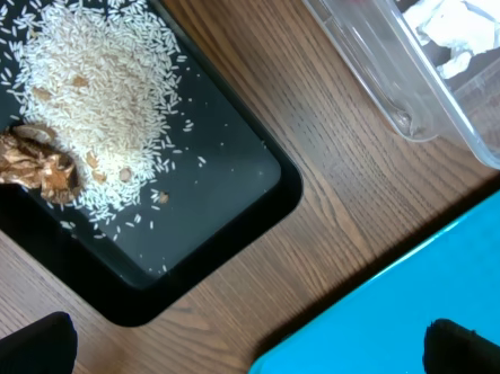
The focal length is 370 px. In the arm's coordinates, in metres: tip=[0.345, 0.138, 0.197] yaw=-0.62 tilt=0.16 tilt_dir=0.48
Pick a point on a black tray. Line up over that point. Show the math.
Black tray: pixel (234, 196)
Where the gripper would land: (233, 167)
Offset right in the image ≈ 0.000 m
Offset up in the image ≈ -0.024 m
Image right, in the arm's axes = (cos(yaw), sin(yaw)) = (cos(-0.62), sin(-0.62)) = (0.814, -0.581)
Image up, in the arm's axes = (-sin(yaw), cos(yaw)) = (0.581, 0.814)
Move = offset right * image right + offset up * image up = 0.000 * (0.814, -0.581) + (-0.024) * (0.581, 0.814) = (-0.014, -0.020) m
Target = tip + move = (0.345, 0.138) + (-0.014, -0.020) = (0.331, 0.118) m
Length of the move = sqrt((-0.014)^2 + (-0.020)^2) = 0.024 m
Lined up already (within 0.02 m)? 0.024 >= 0.02, so no
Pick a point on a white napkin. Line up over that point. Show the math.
White napkin: pixel (470, 26)
Where the gripper would land: (233, 167)
Offset right in the image ≈ 0.148 m
Offset up in the image ≈ 0.098 m
Image right, in the arm's axes = (cos(yaw), sin(yaw)) = (cos(-0.62), sin(-0.62)) = (0.814, -0.581)
Image up, in the arm's axes = (-sin(yaw), cos(yaw)) = (0.581, 0.814)
Move = offset right * image right + offset up * image up = 0.148 * (0.814, -0.581) + 0.098 * (0.581, 0.814) = (0.177, -0.006) m
Target = tip + move = (0.345, 0.138) + (0.177, -0.006) = (0.522, 0.132) m
Length of the move = sqrt(0.177^2 + (-0.006)^2) = 0.177 m
Lined up already (within 0.02 m)? 0.177 >= 0.02, so no
